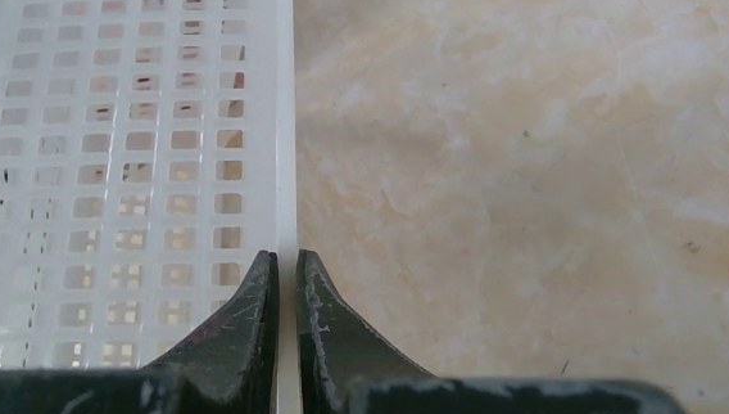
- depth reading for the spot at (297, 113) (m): 0.409
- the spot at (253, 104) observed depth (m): 0.186
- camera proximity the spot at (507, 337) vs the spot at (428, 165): spot at (507, 337)
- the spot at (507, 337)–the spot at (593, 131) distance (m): 0.122
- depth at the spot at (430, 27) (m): 0.380
